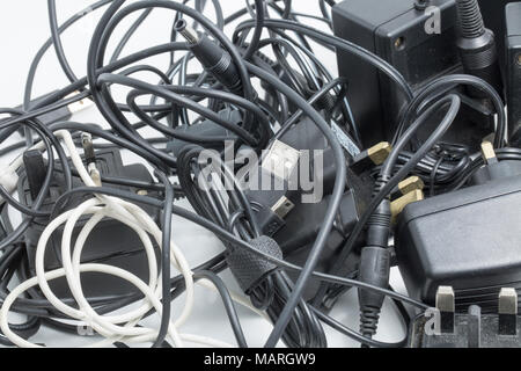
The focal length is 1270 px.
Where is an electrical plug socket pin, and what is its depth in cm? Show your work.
Pixel: (446, 308)
Edges: (445, 286), (447, 333)
Size in pixels = √((447 - 445)² + (333 - 286)²) = 47 px
Real size ≈ 1.7 cm
Depth = focal length × real size / size in pixels = 1270 × 1.7 / 47 = 45.9 cm
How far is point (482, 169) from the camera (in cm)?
49.5
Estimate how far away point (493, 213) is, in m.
0.464
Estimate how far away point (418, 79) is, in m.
0.538
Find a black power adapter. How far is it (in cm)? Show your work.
Pixel: (313, 211)
Edges: (296, 125), (315, 292)
Size in pixels = √((315 - 296)² + (292 - 125)²) = 168 px
Real size ≈ 6.5 cm
Depth = focal length × real size / size in pixels = 1270 × 6.5 / 168 = 49.1 cm
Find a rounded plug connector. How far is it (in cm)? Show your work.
Pixel: (211, 57)
Edges: (177, 21), (241, 94)
Size in pixels = √((241 - 177)² + (94 - 21)²) = 97 px
Real size ≈ 3.7 cm
Depth = focal length × real size / size in pixels = 1270 × 3.7 / 97 = 48.4 cm
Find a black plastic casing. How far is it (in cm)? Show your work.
Pixel: (102, 235)
Edges: (95, 296), (96, 151)
Size in pixels = √((96 - 95)² + (296 - 151)²) = 145 px
Real size ≈ 5.7 cm
Depth = focal length × real size / size in pixels = 1270 × 5.7 / 145 = 49.9 cm
